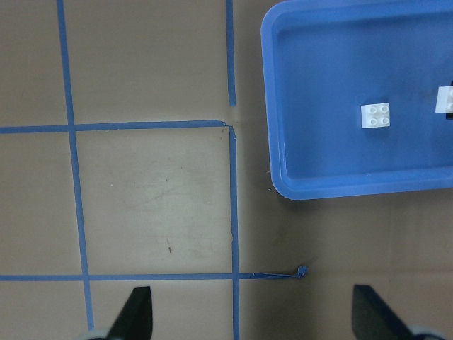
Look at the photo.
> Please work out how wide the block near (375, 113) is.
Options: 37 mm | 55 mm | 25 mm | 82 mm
37 mm
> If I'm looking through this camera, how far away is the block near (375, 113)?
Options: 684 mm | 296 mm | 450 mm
450 mm
